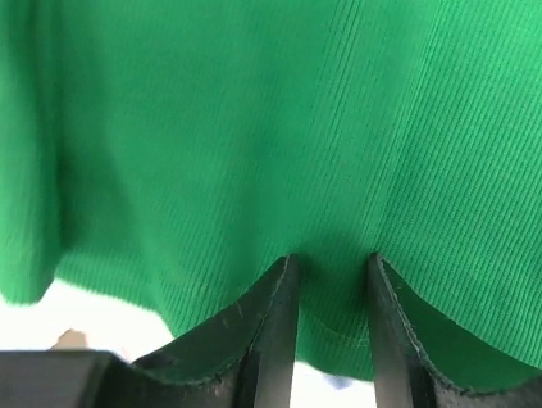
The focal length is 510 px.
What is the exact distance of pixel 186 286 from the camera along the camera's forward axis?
5.77 inches

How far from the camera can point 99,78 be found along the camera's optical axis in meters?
0.142

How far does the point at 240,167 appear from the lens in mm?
139

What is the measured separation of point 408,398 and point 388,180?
2.81 inches

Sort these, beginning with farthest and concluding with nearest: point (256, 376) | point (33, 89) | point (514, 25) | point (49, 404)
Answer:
point (33, 89) → point (514, 25) → point (256, 376) → point (49, 404)

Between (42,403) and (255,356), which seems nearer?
(42,403)

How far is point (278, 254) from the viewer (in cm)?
14.2

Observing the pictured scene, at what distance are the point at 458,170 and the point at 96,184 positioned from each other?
0.331ft

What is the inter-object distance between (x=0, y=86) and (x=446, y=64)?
0.370 feet

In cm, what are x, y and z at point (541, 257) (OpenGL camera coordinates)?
(7.4, -1.5, -12.9)

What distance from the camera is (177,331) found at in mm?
153

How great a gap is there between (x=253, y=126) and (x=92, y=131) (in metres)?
0.046

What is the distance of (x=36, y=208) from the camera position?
14.4 cm

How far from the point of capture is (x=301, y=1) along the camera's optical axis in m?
0.124

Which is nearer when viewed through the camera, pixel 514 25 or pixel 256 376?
pixel 256 376

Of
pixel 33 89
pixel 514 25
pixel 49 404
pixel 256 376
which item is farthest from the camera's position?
pixel 33 89

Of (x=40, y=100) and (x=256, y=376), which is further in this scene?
(x=40, y=100)

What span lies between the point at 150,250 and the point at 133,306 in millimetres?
25

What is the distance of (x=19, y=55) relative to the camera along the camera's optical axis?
137 mm

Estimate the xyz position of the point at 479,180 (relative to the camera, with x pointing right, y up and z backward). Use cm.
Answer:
(5.5, 0.6, -12.7)

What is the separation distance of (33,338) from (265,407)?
0.411ft

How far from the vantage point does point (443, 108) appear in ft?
0.406

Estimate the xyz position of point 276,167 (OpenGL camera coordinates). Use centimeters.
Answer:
(0.2, 1.0, -13.7)
